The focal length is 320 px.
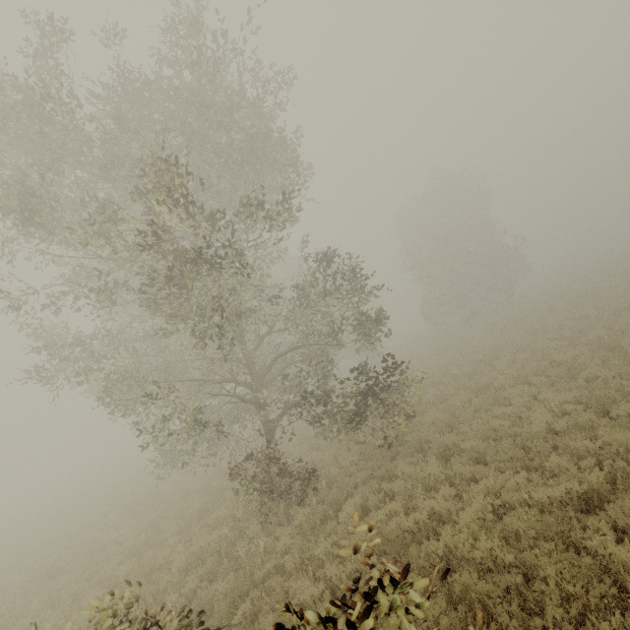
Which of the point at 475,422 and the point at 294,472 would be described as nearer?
the point at 294,472

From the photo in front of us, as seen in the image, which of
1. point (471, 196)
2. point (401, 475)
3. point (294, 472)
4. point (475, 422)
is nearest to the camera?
point (401, 475)

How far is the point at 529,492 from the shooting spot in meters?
6.96

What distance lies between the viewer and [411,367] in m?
24.2

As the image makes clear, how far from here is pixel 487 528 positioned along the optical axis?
5.95 meters

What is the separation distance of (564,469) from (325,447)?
9323mm

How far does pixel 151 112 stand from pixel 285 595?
604 inches

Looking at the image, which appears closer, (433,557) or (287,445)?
(433,557)

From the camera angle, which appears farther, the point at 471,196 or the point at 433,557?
the point at 471,196

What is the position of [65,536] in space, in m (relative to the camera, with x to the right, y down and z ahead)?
(-12.91, 11.48, 16.30)

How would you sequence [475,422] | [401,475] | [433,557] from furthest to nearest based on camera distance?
[475,422] > [401,475] > [433,557]

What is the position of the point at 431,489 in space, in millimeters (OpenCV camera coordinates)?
(3217, 4819, 8688)

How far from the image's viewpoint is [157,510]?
14.8 meters

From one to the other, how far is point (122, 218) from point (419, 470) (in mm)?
10709

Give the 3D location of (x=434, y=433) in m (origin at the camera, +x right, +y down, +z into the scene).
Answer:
(4.43, 4.39, 11.66)

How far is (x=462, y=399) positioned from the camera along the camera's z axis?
13672mm

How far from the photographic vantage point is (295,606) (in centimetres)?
639

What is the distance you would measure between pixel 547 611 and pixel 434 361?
729 inches

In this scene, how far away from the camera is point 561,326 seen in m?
18.1

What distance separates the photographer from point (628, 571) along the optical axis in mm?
4641

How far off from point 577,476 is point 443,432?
5282 millimetres
